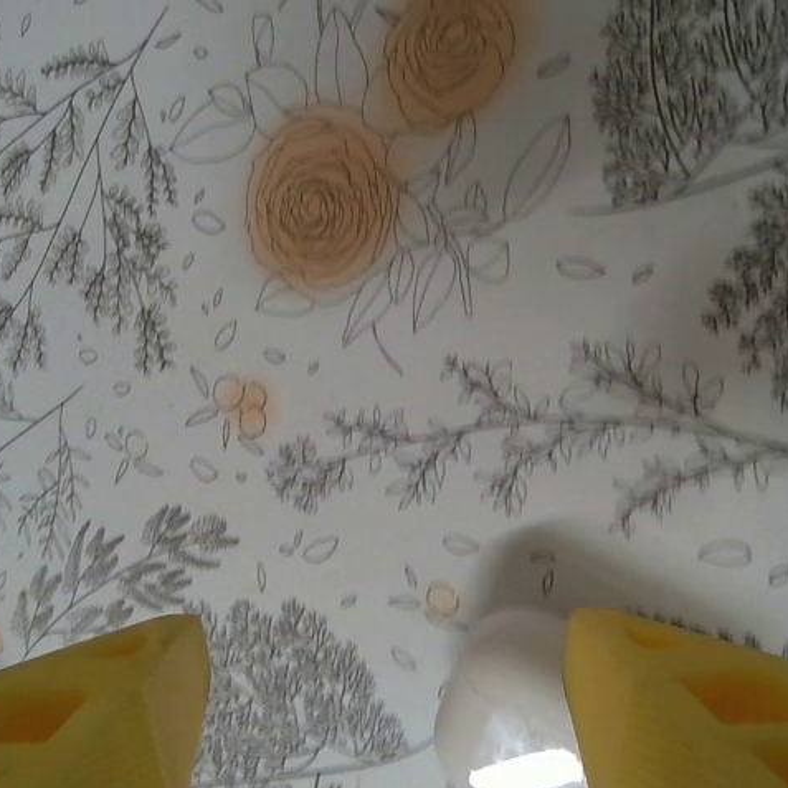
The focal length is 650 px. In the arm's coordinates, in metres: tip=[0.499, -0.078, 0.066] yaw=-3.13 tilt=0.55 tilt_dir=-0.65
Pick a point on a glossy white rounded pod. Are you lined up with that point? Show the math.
Glossy white rounded pod: at (506, 711)
Going straight down, the gripper lands at: (487, 536)
Gap right in the image ≈ 0.010 m
Gap up in the image ≈ -0.026 m
Image right, in the arm's axes = (cos(yaw), sin(yaw)) = (cos(-3.13), sin(-3.13)) = (-1.000, -0.012)
Image up, in the arm's axes = (-sin(yaw), cos(yaw)) = (0.012, -1.000)
Move = gap right * image right + gap up * image up = 0.010 * (-1.000, -0.012) + (-0.026) * (0.012, -1.000) = (-0.010, 0.026) m
Goal = tip + move = (0.499, -0.078) + (-0.010, 0.026) = (0.489, -0.052) m
Length of the move = sqrt((-0.010)^2 + 0.026^2) = 0.028 m
Lined up (within 0.02 m)? 0.028 >= 0.02, so no
